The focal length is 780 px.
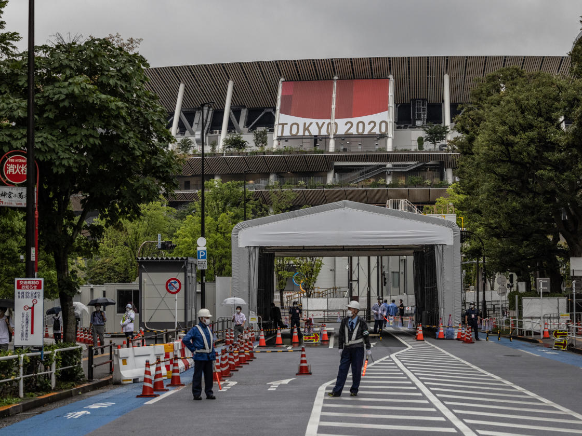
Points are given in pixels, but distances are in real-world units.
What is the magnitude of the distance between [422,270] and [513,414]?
106 ft

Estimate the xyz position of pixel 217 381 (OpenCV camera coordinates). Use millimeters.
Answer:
(-1592, 3575, 16917)

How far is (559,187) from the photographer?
39284mm

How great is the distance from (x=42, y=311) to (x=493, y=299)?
60743 mm

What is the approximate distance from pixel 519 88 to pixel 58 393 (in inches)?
1348

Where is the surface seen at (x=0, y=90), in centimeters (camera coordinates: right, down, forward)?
(-671, -294, 1794)

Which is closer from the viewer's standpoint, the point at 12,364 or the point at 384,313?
the point at 12,364

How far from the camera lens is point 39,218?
19.1 metres

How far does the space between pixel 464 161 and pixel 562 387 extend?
3572 cm

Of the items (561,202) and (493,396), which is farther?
(561,202)

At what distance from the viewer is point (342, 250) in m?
45.6

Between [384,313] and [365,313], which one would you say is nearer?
[384,313]

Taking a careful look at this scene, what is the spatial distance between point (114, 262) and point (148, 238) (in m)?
6.30

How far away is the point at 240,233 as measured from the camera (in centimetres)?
3599

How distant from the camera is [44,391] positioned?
1571 cm

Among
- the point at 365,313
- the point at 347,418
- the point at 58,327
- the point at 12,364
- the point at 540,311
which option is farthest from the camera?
the point at 365,313

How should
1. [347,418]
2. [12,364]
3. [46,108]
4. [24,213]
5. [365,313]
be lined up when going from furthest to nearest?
[365,313]
[24,213]
[46,108]
[12,364]
[347,418]

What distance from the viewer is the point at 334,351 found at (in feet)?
95.5

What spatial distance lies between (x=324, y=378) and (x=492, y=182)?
26714 mm

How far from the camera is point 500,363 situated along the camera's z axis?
23.8 m

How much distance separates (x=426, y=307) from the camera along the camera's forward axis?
139 ft

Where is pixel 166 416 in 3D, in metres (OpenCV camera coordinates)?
(-1.98, 3.16, 12.34)

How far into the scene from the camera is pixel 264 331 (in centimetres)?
4117
